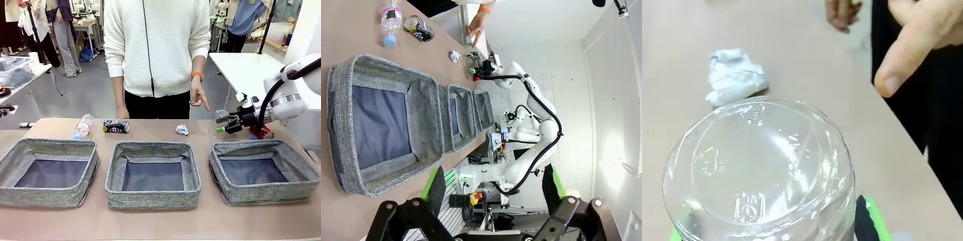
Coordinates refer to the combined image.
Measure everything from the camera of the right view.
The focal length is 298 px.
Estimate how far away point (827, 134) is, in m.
0.11
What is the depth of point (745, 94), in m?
0.25
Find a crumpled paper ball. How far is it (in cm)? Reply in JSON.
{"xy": [734, 76], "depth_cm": 24.5}
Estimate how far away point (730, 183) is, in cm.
10.3
